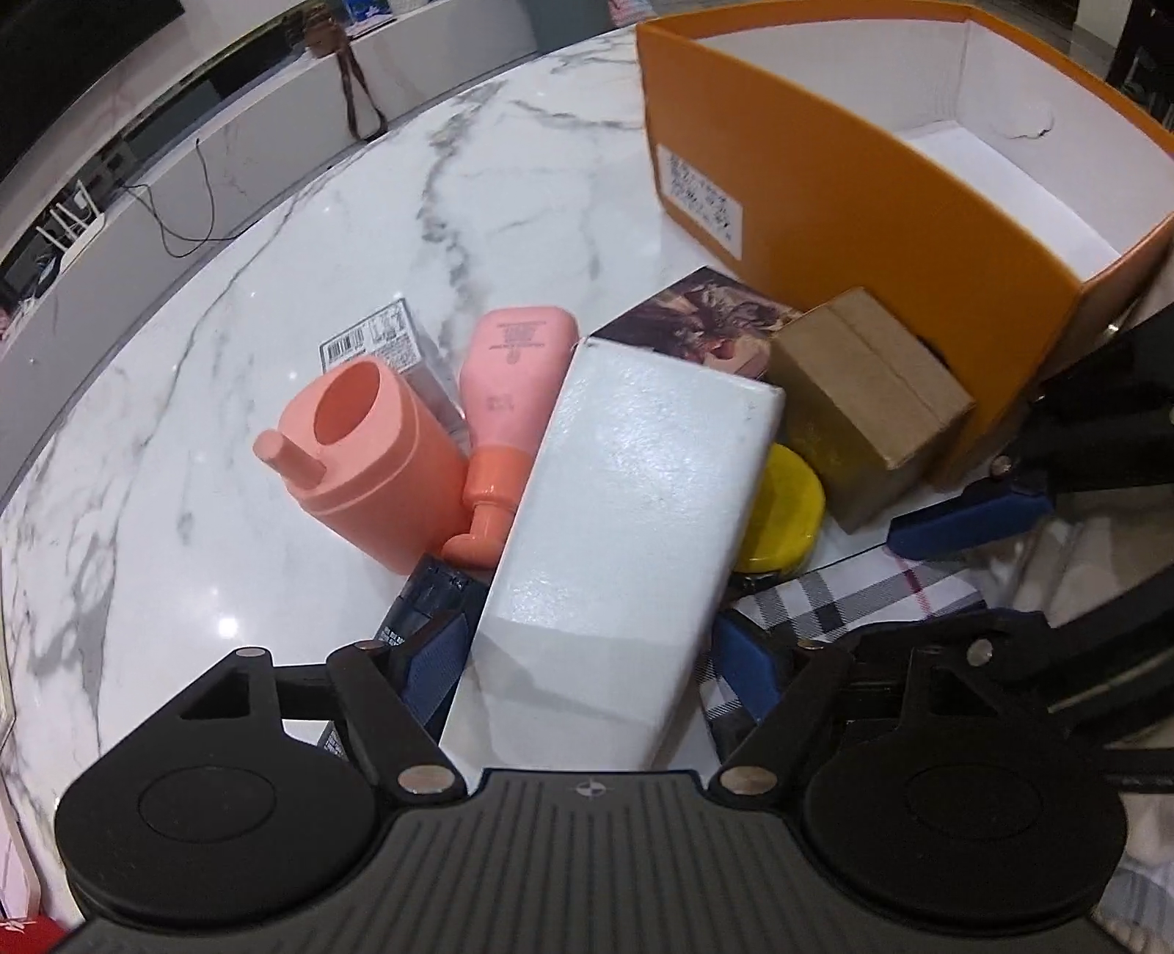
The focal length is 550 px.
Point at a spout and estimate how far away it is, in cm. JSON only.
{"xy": [367, 456], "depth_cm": 15.8}
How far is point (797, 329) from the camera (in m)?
0.165
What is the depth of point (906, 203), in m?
0.128
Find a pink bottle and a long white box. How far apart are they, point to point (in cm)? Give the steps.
Pink bottle: at (514, 390), depth ≈ 19.6 cm
Long white box: at (632, 500), depth ≈ 13.7 cm
Difference in the image plane ≈ 5.4 cm
Depth difference = 19.6 - 13.7 = 5.9 cm
Total distance = √(difference in the image plane² + depth difference²) = √(5.4² + 5.9²) = 8.0 cm
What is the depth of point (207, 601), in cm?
23.0
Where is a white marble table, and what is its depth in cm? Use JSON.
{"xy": [294, 243], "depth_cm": 35.3}
